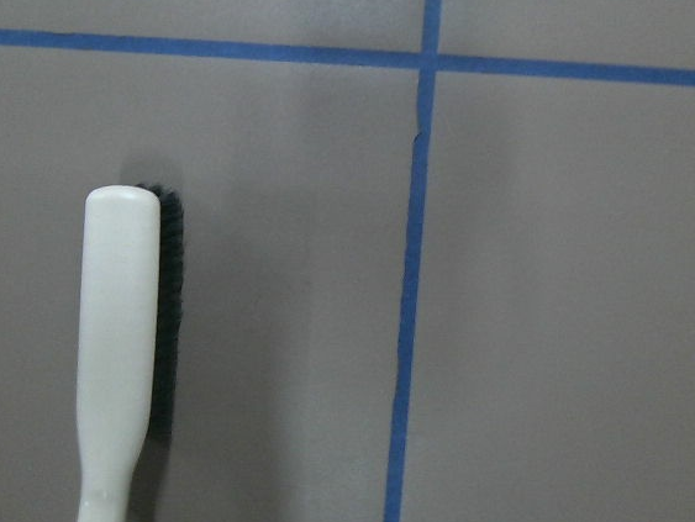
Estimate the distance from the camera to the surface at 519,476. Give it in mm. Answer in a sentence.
From where the picture was taken, the surface at 519,476 is about 351 mm away.
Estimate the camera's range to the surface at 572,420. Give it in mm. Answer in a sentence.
The range from the camera to the surface at 572,420 is 351 mm.
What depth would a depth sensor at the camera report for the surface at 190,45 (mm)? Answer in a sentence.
From the lens, the surface at 190,45 is about 348 mm away.
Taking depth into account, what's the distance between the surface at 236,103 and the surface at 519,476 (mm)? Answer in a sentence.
The vector from the surface at 236,103 to the surface at 519,476 has a length of 287 mm.
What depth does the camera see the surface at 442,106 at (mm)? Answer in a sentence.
As far as I can tell, the surface at 442,106 is 349 mm from the camera.
